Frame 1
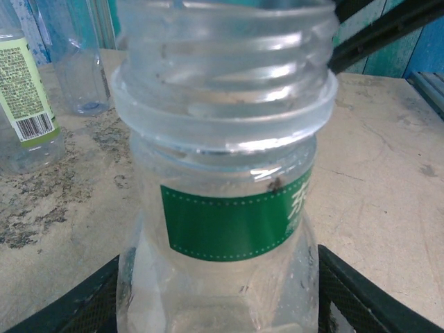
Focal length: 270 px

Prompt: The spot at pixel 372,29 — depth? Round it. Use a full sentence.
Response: Relative to the camera, the spot at pixel 372,29 sits at a depth of 11 centimeters.

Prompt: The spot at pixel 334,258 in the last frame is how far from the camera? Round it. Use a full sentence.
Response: From the lens, the spot at pixel 334,258 in the last frame is about 8 centimeters away.

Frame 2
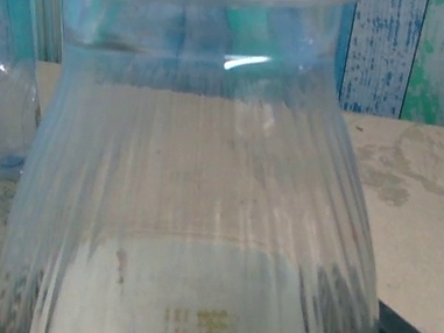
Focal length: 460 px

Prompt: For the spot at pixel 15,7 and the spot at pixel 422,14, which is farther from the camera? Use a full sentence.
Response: Between the spot at pixel 15,7 and the spot at pixel 422,14, the object deeper in the scene is the spot at pixel 422,14.

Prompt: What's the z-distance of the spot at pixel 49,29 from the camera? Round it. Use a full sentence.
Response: Looking through the camera, the spot at pixel 49,29 is about 72 centimeters away.

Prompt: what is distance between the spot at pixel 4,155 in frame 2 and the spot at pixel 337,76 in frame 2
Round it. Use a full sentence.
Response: The distance of the spot at pixel 4,155 in frame 2 from the spot at pixel 337,76 in frame 2 is about 45 centimeters.

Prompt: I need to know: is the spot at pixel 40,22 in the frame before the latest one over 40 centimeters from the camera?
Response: No.

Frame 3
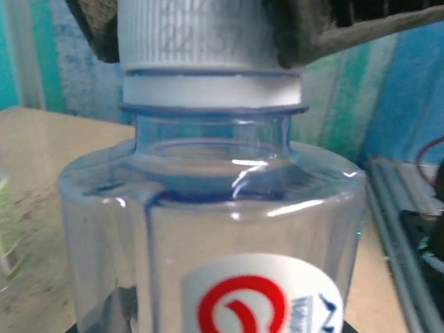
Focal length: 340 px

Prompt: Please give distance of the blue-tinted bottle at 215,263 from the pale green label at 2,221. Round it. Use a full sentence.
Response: The blue-tinted bottle at 215,263 and the pale green label at 2,221 sit about 27 centimeters from each other.

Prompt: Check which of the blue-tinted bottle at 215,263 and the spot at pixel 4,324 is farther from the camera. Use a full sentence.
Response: Depth comparison of the blue-tinted bottle at 215,263 and the spot at pixel 4,324: the farther is the spot at pixel 4,324.

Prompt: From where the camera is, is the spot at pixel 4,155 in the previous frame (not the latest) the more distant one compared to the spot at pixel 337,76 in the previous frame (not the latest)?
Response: No.

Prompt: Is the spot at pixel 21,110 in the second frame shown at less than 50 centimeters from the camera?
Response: Yes.

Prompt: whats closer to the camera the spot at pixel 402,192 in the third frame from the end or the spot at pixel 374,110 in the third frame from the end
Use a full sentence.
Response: Of the spot at pixel 402,192 in the third frame from the end and the spot at pixel 374,110 in the third frame from the end, the shallower in depth is the spot at pixel 402,192 in the third frame from the end.

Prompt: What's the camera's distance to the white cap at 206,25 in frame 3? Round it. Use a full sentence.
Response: The depth of the white cap at 206,25 in frame 3 is 5 centimeters.

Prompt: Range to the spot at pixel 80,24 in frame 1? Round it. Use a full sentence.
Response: As far as I can tell, the spot at pixel 80,24 in frame 1 is 31 centimeters from the camera.

